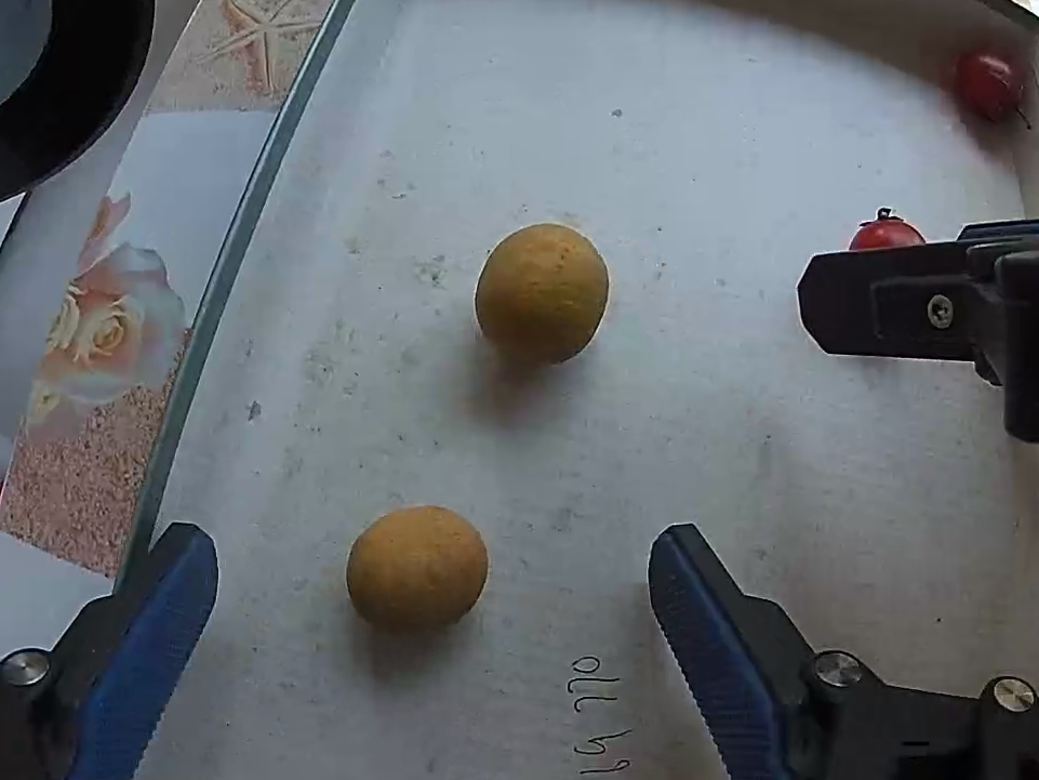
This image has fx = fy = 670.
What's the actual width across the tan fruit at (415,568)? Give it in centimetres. 2.5 centimetres
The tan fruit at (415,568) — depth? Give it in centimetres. 11.1 centimetres
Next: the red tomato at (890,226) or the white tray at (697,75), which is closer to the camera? the red tomato
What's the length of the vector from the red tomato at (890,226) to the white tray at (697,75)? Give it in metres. 0.068 metres
